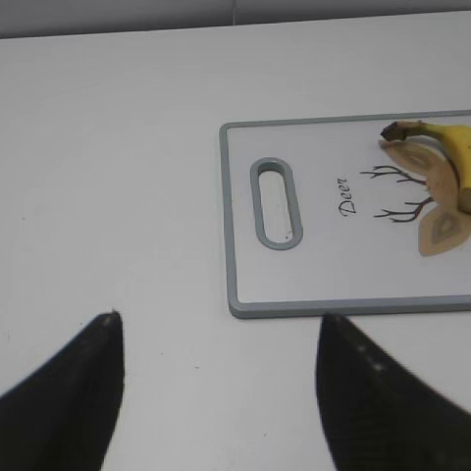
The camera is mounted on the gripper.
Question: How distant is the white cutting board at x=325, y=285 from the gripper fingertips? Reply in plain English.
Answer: Estimated at 276 mm.

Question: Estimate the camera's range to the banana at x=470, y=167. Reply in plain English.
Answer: It's 416 mm away.

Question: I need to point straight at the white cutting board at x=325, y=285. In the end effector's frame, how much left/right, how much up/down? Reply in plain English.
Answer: It's 87 mm to the right and 109 mm down.

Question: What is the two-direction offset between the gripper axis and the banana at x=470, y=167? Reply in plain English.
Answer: To center the banana at x=470, y=167 on the tool axis, the gripper moves 218 mm to the right and 30 mm down.

